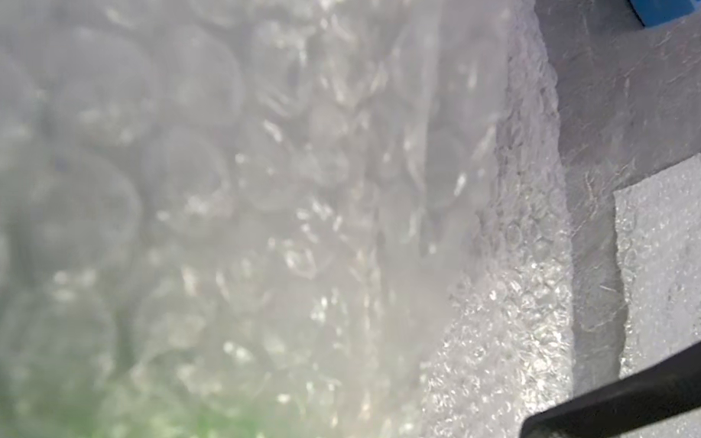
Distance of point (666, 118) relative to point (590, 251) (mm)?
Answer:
100 mm
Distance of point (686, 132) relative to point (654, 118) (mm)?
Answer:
43 mm
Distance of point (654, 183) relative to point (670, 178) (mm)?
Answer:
19 mm
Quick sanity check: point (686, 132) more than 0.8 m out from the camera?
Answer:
No
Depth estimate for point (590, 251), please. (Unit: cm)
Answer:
25.2 cm
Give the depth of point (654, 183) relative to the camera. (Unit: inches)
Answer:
11.4 in
